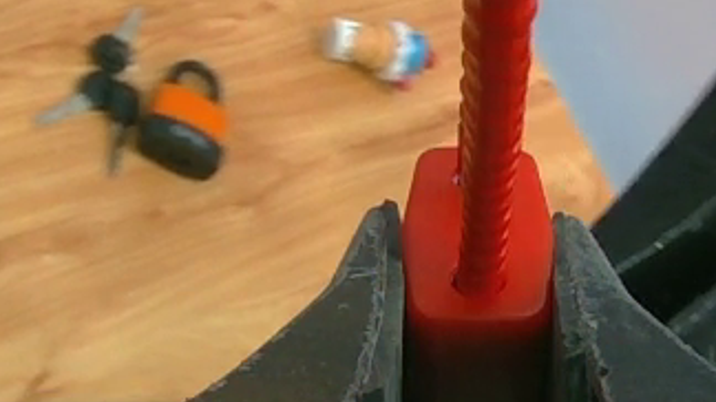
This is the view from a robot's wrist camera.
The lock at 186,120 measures 0.04 m across.
